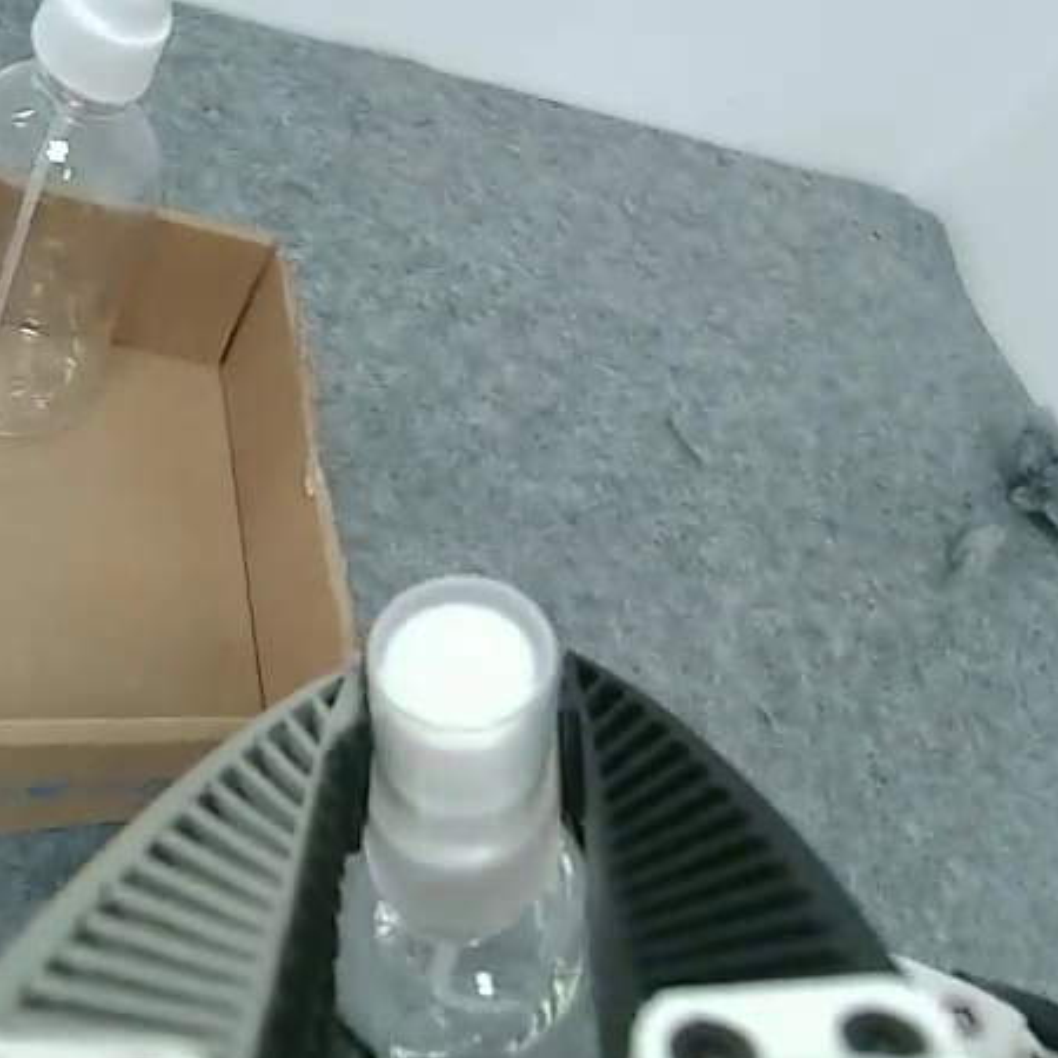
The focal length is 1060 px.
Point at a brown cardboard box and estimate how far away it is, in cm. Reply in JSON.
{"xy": [19, 631], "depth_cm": 26.5}
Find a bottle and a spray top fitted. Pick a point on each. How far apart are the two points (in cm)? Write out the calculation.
Bottle: at (57, 172), depth ≈ 23.4 cm
Spray top fitted: at (99, 45), depth ≈ 20.6 cm
Offset across the image ≈ 2.5 cm
Depth offset = 23.4 − 20.6 = 2.8 cm
Distance = √(offset across the image² + depth offset²) = √(2.5² + 2.8²) = 3.8 cm
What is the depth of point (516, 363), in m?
0.424
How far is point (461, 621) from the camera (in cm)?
12.7
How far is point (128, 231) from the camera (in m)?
0.257
